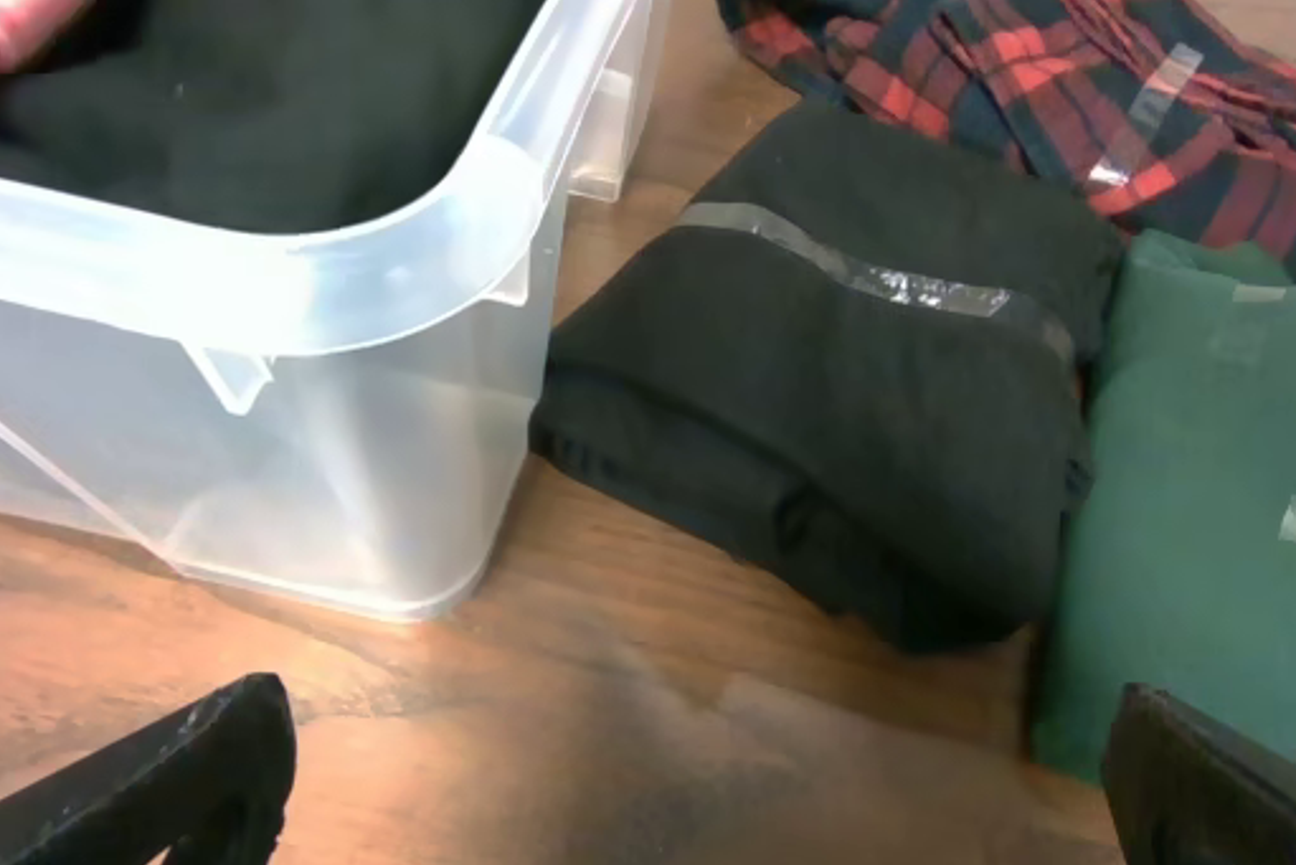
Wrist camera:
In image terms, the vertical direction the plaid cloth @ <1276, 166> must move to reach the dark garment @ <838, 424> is down.
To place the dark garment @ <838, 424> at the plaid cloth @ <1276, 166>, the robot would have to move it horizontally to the right in the image.
